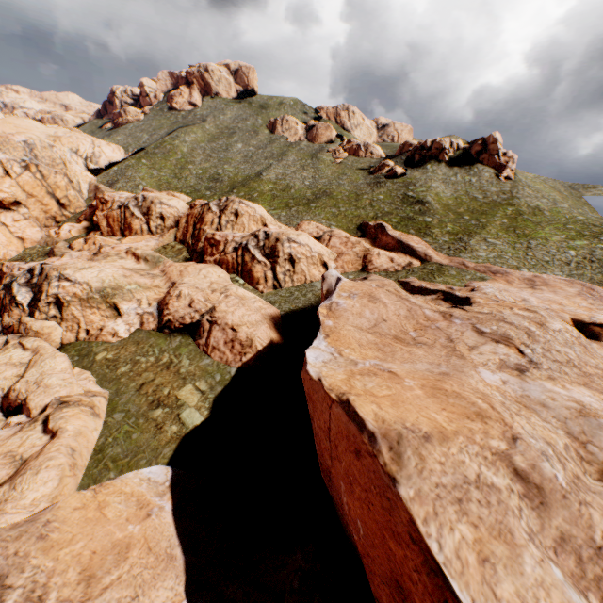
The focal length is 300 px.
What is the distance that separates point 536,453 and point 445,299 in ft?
63.9

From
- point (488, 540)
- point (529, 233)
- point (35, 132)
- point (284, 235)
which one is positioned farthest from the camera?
point (35, 132)

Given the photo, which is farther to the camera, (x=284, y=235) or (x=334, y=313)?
(x=284, y=235)

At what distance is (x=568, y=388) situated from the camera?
53.8 ft

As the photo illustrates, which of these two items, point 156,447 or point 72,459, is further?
point 156,447

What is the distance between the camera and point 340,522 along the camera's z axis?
16953 mm

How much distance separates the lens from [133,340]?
31.4 meters

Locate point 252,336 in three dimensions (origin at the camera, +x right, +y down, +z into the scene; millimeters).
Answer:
(-4604, 3353, 28609)

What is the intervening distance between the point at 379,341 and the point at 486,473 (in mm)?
10606

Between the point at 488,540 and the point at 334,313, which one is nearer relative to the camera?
the point at 488,540

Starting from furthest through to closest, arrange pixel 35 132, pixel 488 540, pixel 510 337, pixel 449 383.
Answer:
pixel 35 132 > pixel 510 337 > pixel 449 383 > pixel 488 540

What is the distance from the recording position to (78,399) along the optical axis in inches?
904

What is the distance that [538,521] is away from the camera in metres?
10.1

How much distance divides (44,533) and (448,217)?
198 feet

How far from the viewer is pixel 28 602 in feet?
35.7

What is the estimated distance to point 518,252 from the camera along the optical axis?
4212cm

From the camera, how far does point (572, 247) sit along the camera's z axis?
4209 cm

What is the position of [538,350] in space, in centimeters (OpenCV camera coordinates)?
(1536, 315, 1955)

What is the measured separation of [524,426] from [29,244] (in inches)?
2862

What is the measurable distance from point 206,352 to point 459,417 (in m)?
23.3

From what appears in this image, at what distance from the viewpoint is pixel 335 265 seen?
1673 inches

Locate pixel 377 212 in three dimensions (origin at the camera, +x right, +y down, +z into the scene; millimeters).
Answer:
(14811, -17387, 58875)

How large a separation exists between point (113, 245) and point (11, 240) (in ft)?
66.0
